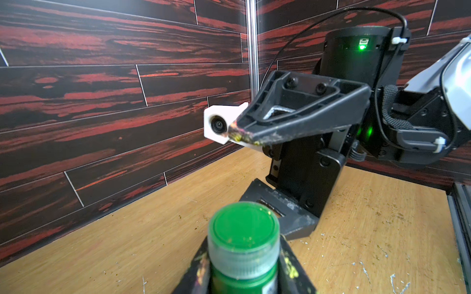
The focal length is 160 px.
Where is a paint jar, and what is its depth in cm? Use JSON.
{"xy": [246, 227], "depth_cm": 7.1}
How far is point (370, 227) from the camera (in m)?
0.37
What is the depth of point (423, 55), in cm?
43.4
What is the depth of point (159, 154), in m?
0.57
